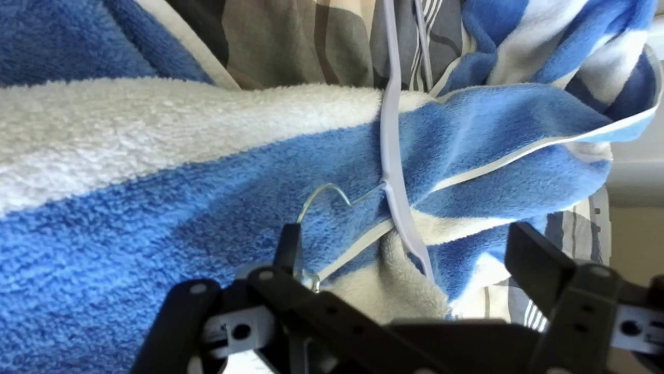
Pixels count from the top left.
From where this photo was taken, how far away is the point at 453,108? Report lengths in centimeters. 28.2 centimeters
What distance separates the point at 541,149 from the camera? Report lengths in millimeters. 315 millimeters
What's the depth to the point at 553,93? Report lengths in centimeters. 34.5 centimeters
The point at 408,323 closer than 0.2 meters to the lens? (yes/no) Yes
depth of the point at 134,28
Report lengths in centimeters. 13.9 centimeters
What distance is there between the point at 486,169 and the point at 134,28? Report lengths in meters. 0.254 meters
